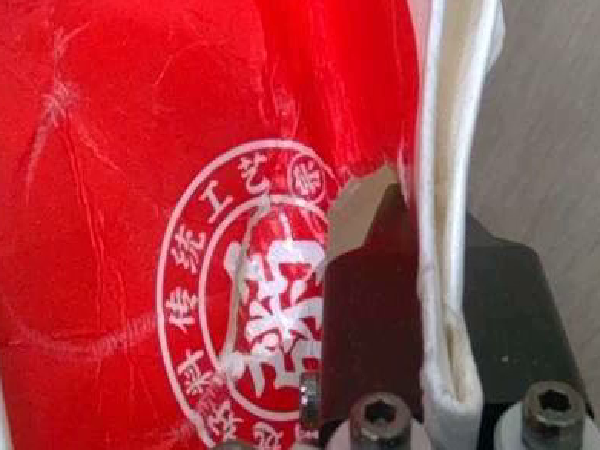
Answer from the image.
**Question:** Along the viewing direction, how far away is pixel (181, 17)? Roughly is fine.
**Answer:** 0.18 m

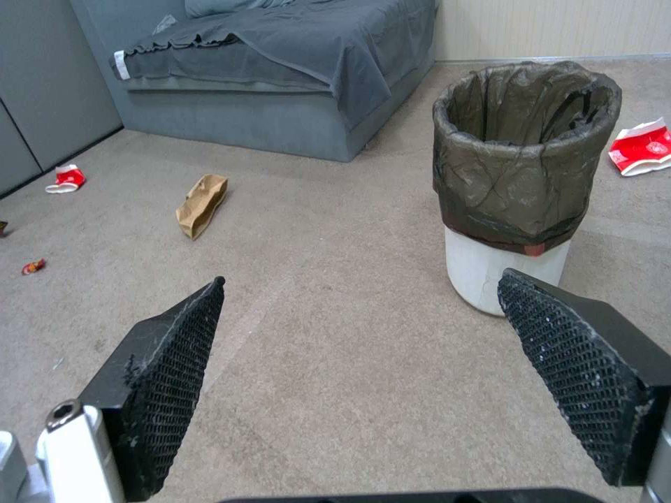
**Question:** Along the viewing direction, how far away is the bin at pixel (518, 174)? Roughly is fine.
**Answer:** 0.46 m

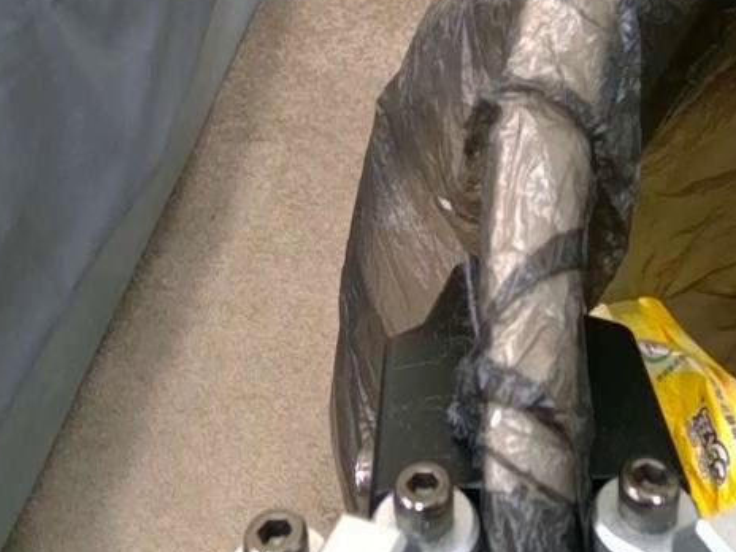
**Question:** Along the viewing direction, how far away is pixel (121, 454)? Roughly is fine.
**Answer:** 0.64 m

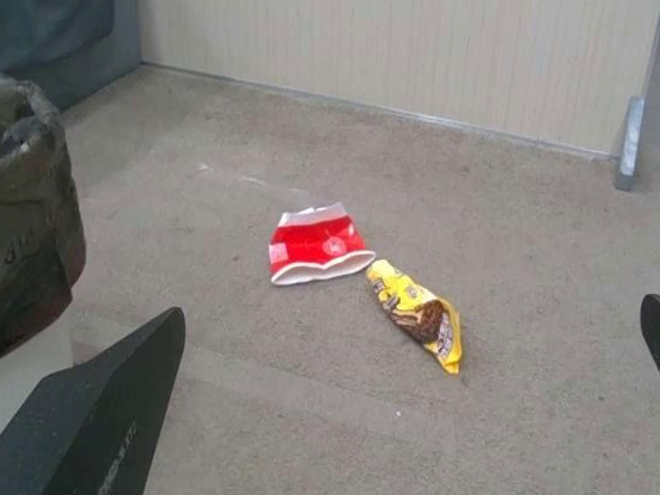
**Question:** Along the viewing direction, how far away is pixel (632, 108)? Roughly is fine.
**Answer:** 1.27 m

